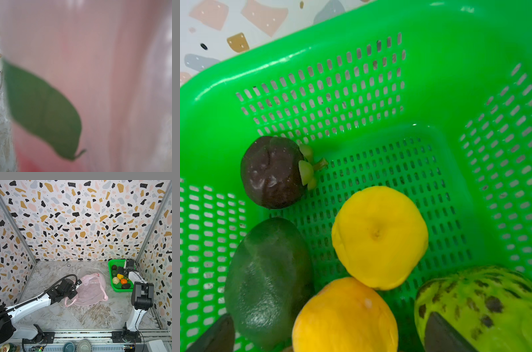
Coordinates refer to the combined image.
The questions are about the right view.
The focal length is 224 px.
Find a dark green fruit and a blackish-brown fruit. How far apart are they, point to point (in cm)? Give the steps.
Dark green fruit: at (270, 282), depth ≈ 14.6 cm
Blackish-brown fruit: at (273, 173), depth ≈ 17.7 cm
Offset in the image plane ≈ 7.0 cm
Depth offset = 17.7 - 14.6 = 3.1 cm
Straight-line distance = √(offset in the image plane² + depth offset²) = √(7.0² + 3.1²) = 7.7 cm
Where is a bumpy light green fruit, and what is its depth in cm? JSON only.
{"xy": [500, 320], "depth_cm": 10.9}
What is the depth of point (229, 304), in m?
0.15
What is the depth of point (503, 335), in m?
0.11
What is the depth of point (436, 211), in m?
0.19
